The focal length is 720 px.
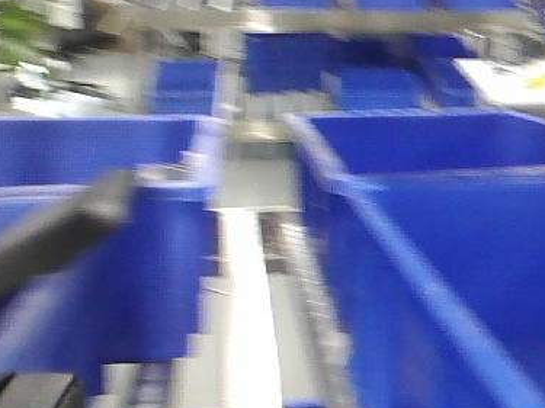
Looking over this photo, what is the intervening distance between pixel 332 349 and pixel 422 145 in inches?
15.63

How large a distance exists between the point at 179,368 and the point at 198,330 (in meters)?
0.038

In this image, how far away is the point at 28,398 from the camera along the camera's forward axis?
0.111 meters

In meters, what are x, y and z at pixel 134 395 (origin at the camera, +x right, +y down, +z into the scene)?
(-0.117, 0.165, 0.627)

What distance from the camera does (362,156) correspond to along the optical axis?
0.975 meters

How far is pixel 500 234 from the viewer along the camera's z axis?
25.11 inches

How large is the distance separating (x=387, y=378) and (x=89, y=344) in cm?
23.4

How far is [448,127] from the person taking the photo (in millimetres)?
975

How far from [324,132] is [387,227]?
491 mm

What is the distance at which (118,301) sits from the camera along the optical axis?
63.4cm

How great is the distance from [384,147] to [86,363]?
54.4 centimetres

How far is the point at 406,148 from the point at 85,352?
56.6 cm

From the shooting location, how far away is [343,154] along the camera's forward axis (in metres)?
0.968

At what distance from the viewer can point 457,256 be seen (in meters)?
0.641

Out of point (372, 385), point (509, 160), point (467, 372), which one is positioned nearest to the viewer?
point (467, 372)

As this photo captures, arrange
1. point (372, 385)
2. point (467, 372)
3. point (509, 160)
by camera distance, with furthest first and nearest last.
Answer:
point (509, 160) > point (372, 385) > point (467, 372)

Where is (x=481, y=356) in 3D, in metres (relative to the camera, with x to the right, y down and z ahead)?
(0.094, 0.069, 0.317)

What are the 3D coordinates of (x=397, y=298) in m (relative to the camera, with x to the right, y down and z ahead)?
(0.080, 0.061, 0.455)

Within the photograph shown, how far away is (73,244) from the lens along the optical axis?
474 millimetres

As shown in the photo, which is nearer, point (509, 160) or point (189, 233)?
point (189, 233)

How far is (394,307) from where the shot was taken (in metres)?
0.468
